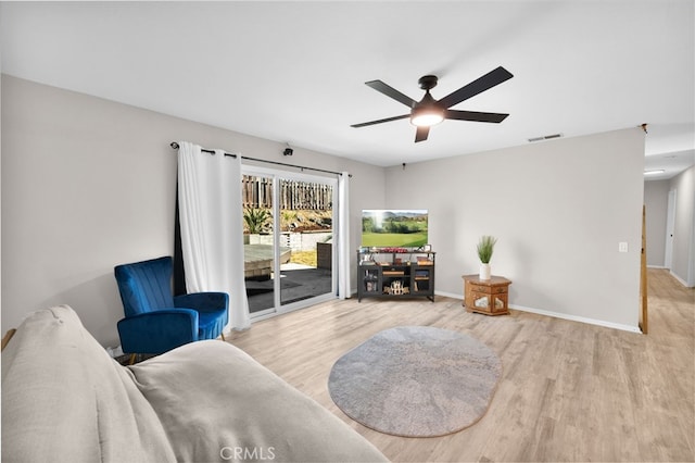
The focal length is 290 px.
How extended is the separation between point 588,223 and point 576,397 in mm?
2505

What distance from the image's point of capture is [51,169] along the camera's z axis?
2367 mm

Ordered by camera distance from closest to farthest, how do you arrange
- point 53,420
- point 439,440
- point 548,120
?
point 53,420, point 439,440, point 548,120

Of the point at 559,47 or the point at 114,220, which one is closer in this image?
the point at 559,47

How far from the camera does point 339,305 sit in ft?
15.0

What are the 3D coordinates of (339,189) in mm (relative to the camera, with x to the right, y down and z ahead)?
(-140, -717, 4949)

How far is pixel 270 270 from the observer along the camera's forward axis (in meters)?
4.18

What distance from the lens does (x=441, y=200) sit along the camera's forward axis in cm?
512

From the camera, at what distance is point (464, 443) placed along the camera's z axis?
5.79 feet

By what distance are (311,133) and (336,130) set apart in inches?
13.0

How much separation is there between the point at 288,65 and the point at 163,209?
201cm

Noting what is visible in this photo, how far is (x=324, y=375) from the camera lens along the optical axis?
2514mm

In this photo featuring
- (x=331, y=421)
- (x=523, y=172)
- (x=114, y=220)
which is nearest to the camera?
(x=331, y=421)

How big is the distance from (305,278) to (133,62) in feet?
13.5

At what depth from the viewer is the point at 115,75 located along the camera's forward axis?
7.26ft

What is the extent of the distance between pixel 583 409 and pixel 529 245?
8.53ft

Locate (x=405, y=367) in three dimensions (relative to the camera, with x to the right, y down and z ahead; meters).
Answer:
(0.53, 1.24, 2.62)

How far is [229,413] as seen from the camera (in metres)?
1.03

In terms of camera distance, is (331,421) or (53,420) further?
(331,421)

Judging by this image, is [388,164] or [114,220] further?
[388,164]

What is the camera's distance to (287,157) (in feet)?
13.7

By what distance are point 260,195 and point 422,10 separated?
299 cm

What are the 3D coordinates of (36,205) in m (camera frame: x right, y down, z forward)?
(-2.48, -0.20, 2.30)
